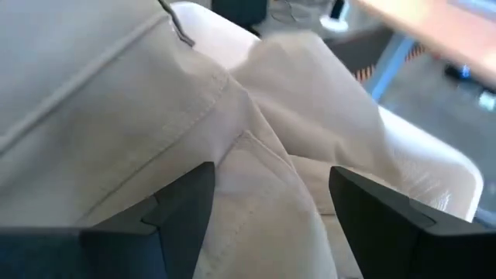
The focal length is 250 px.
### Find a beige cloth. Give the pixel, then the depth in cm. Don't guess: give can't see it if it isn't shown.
(156, 92), 11.6 centimeters

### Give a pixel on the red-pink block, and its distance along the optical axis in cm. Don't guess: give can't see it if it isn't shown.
can't see it

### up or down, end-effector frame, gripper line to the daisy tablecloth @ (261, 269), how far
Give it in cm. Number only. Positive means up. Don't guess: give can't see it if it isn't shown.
can't see it

